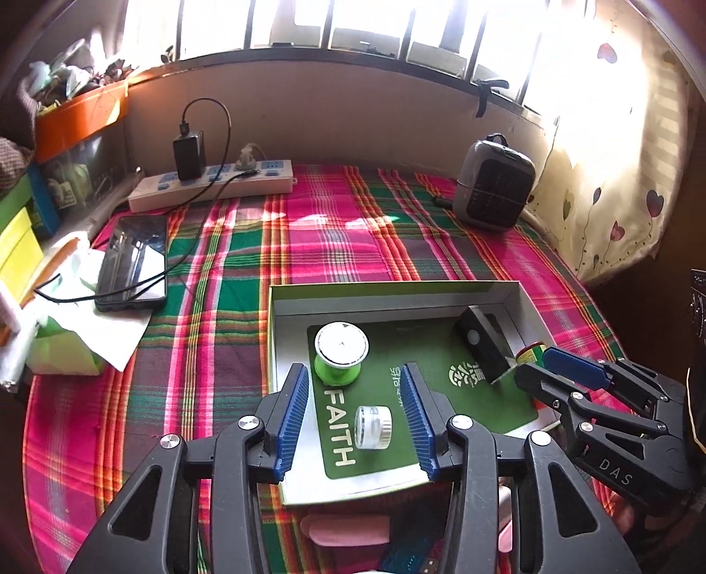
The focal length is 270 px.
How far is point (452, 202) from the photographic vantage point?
16.03 inches

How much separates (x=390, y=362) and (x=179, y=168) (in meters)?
0.375

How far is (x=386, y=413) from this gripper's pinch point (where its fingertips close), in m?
0.044

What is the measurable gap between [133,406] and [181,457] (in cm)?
14.6

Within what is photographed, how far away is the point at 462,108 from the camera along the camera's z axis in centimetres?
40.8

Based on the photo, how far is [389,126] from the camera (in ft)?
1.421

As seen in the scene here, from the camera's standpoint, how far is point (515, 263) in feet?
1.115

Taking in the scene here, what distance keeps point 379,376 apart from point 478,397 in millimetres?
86

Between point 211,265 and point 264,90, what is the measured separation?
0.351 m

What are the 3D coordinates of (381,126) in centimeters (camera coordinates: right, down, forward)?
(5.5, -32.4, 43.3)

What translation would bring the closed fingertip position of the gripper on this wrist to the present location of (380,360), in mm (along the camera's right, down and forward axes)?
(22, 12, 76)

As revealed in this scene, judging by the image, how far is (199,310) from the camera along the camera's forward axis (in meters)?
0.208

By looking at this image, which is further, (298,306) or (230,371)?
(298,306)

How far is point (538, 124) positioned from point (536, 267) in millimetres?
396

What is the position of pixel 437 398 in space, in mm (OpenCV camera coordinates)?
(32, 36, 93)

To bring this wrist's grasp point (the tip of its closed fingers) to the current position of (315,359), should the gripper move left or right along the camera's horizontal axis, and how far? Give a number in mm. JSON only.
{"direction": "left", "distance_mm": 26}

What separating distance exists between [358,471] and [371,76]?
549 millimetres

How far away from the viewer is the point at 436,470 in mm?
64

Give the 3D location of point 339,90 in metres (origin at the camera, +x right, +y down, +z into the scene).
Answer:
(-0.022, -0.370, 0.375)

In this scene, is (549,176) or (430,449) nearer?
(430,449)

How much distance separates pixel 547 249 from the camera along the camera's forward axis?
40.4cm

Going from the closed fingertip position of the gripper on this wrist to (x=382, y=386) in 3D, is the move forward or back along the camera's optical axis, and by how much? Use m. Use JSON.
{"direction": "forward", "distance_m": 0.062}

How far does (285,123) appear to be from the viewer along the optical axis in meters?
0.406

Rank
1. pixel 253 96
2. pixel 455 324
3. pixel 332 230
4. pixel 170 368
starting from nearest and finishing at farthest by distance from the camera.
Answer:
pixel 170 368, pixel 455 324, pixel 332 230, pixel 253 96

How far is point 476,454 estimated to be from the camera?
6.2 centimetres

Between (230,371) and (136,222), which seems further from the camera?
(136,222)

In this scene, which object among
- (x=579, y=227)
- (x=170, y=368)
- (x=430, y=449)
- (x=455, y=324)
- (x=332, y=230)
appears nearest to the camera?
(x=430, y=449)
